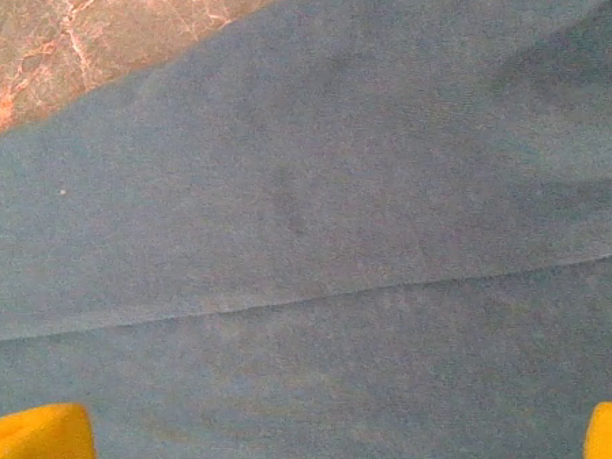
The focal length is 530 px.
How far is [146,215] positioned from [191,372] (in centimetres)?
6.8

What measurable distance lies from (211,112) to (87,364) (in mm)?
141

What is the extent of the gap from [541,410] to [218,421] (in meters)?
0.128

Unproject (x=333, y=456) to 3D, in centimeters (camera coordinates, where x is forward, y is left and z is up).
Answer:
(19.4, -1.0, -8.3)

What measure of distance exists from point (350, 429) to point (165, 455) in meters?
0.100

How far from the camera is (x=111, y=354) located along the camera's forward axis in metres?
0.249

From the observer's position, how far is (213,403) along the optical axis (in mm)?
221

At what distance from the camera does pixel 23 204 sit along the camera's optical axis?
0.267m

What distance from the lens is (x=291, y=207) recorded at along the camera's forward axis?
0.188 m

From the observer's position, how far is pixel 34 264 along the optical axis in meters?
0.268

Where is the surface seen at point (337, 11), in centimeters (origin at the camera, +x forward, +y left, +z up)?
(16.9, -1.0, 6.9)

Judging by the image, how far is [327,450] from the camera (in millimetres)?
195

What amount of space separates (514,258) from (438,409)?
0.056 m

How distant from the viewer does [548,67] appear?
14.0 cm

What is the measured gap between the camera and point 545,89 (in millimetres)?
141

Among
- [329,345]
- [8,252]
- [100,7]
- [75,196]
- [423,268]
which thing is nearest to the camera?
[423,268]

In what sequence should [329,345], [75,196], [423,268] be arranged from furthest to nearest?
1. [75,196]
2. [329,345]
3. [423,268]

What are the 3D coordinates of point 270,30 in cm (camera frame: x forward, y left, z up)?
(18.2, 1.2, 6.8)

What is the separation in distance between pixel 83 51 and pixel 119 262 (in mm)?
91

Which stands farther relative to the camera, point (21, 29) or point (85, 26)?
point (21, 29)

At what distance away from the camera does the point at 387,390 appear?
0.584ft

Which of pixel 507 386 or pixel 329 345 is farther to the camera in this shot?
pixel 329 345

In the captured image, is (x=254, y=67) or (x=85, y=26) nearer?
(x=254, y=67)
